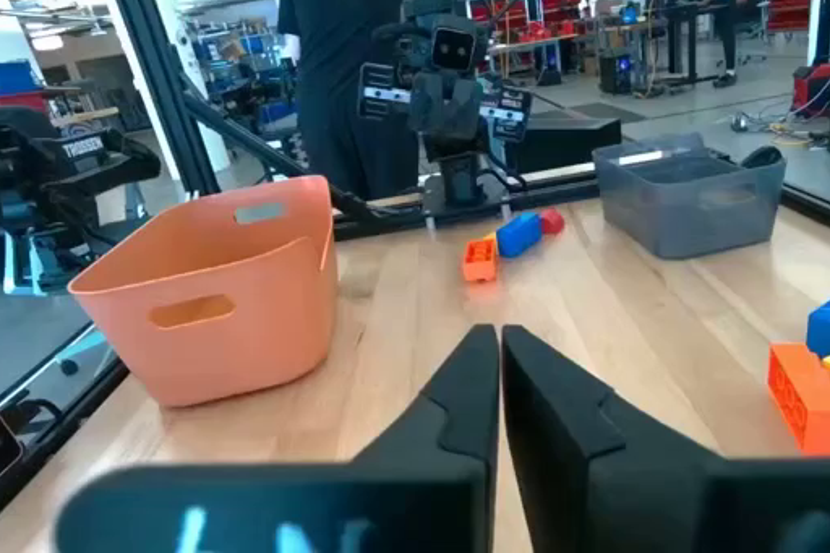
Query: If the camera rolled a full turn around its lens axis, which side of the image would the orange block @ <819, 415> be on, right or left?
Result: Right.
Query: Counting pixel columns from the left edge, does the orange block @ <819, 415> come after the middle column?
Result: Yes.
